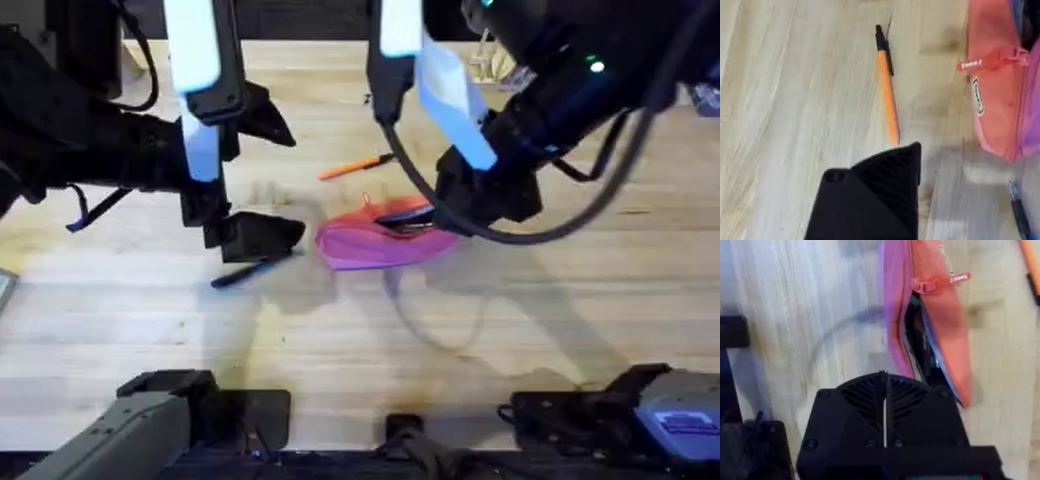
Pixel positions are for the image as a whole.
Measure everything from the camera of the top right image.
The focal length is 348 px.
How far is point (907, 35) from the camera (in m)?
0.41
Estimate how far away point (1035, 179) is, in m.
0.36
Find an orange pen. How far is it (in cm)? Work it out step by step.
Position in the image: (887, 83)
Edge pixels: (882, 27), (892, 143)
Apparent size = √((892 - 882)² + (143 - 27)²) = 116 px
Physical size ≈ 14.4 cm
Depth = focal length · physical size / apparent size = 348 · 14.4 / 116 = 43.2 cm
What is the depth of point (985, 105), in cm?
32.9
